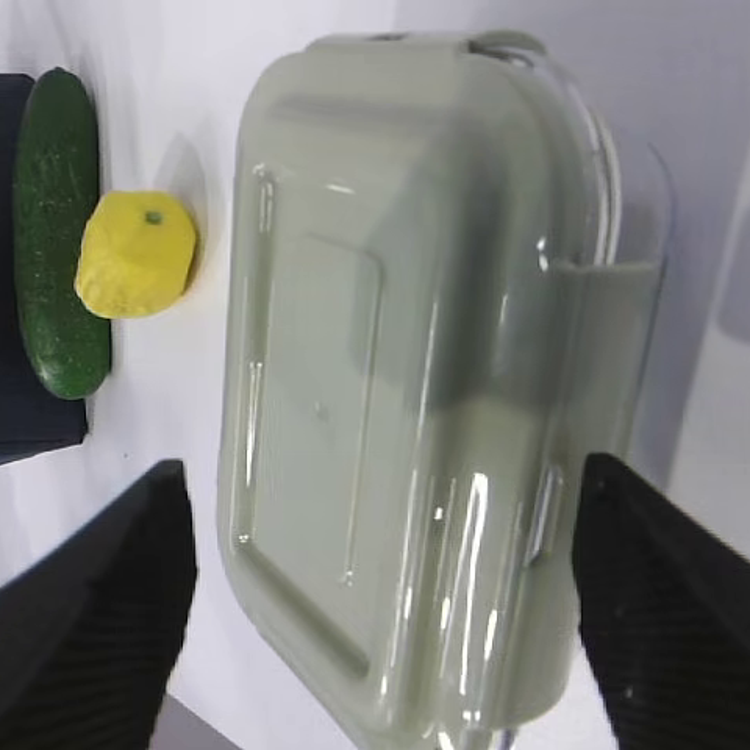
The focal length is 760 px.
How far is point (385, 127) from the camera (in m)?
0.13
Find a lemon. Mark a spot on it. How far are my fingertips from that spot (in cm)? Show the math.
Where the fingertips would meet: pixel (378, 507), depth ≈ 12.1 cm
Lemon: pixel (138, 249), depth ≈ 30.4 cm
Ahead = object depth − fingertip depth = 30.4 − 12.1 = 18.3 cm
Right of the fingertips ≈ -9.7 cm
Down from the fingertips ≈ -6.4 cm
Straight-line distance = √(ahead² + right² + down²) = √(18.3² + (-9.7)² + (-6.4)²) = 21.7 cm
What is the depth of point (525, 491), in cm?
12.3
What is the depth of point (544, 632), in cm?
13.5
